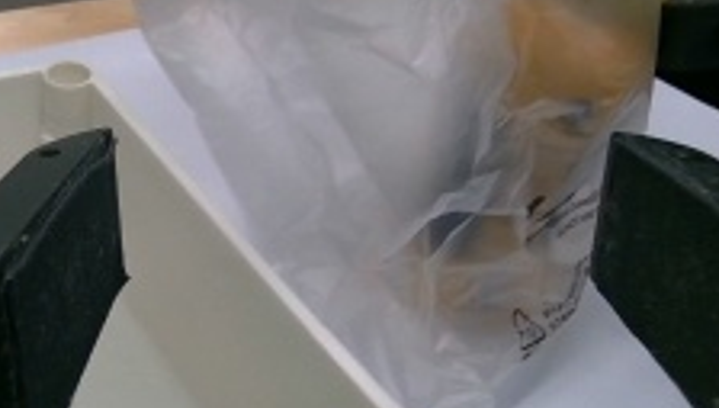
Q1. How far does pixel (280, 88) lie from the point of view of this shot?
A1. About 21.8 centimeters from the camera.

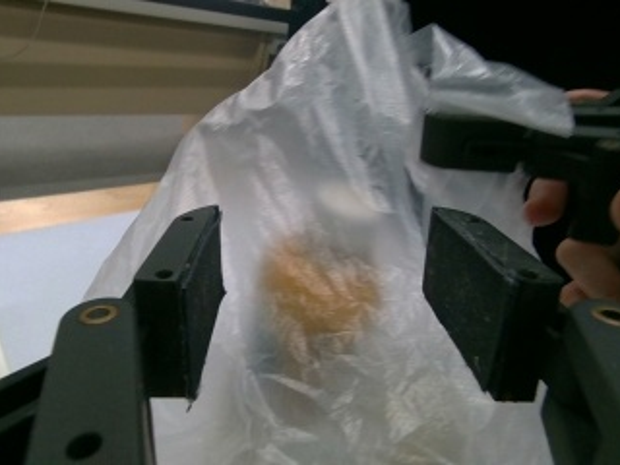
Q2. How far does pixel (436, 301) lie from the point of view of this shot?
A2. About 10.9 centimeters from the camera.

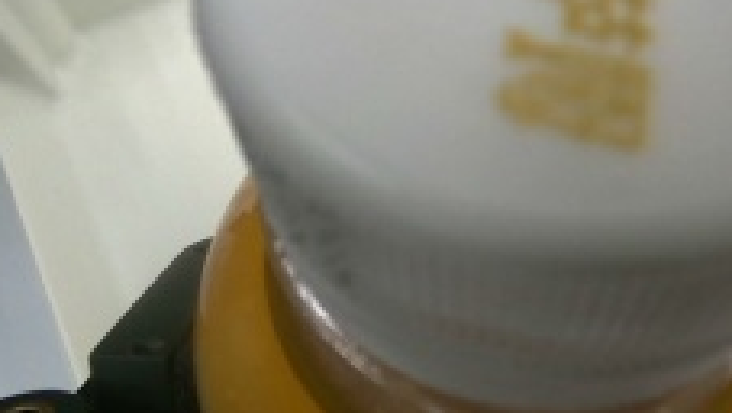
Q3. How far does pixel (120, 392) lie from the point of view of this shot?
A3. About 7.4 centimeters from the camera.

